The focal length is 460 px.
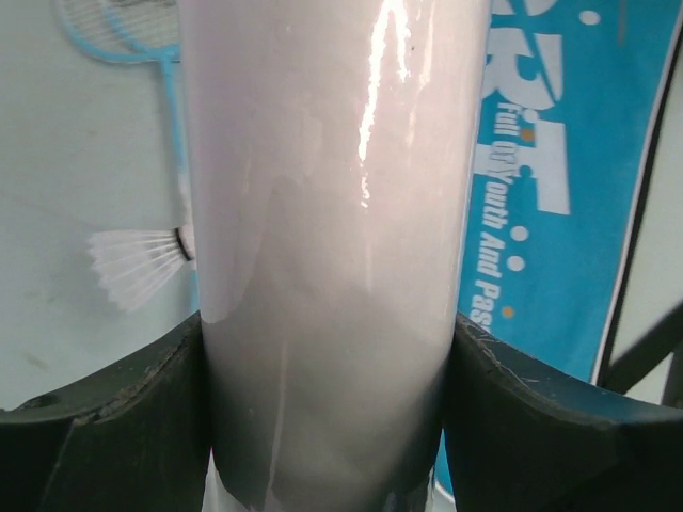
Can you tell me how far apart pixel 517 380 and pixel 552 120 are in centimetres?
35.3

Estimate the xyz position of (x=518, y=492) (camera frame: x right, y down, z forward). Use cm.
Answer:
(3.0, 4.0, 7.8)

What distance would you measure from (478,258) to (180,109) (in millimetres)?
287

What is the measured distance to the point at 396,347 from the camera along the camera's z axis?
94 millimetres

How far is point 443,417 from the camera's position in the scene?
0.12 metres

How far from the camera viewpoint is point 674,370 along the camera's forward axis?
1.099 ft

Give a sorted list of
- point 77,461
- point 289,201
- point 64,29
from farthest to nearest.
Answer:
point 64,29
point 289,201
point 77,461

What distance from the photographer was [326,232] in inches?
3.31

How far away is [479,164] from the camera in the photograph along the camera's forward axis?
0.37m

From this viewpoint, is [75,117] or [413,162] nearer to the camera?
[413,162]

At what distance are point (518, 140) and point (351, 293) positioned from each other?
0.33 metres

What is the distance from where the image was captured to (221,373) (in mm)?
103

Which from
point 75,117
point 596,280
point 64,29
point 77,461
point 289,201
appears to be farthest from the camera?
point 64,29

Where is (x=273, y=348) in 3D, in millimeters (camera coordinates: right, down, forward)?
(-14, 19, 92)

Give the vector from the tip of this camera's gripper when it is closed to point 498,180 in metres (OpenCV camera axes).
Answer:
(0.128, -0.078, 0.214)

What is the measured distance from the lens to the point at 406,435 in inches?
4.03

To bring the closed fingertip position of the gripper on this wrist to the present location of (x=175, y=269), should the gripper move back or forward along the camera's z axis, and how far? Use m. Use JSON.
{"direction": "forward", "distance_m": 0.185}

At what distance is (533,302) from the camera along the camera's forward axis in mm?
330

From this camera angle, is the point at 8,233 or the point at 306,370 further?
the point at 8,233

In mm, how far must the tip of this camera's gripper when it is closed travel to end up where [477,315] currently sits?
203

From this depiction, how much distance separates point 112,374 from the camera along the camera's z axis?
88 millimetres

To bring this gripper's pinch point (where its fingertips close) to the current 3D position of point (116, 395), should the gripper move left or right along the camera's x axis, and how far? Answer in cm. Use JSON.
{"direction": "left", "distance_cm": 3.4}

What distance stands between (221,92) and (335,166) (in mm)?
25

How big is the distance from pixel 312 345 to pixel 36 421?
1.89 inches

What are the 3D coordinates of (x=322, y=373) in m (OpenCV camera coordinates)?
(-0.004, 0.024, 0.092)

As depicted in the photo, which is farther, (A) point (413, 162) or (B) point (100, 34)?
(B) point (100, 34)

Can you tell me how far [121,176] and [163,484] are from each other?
357 mm
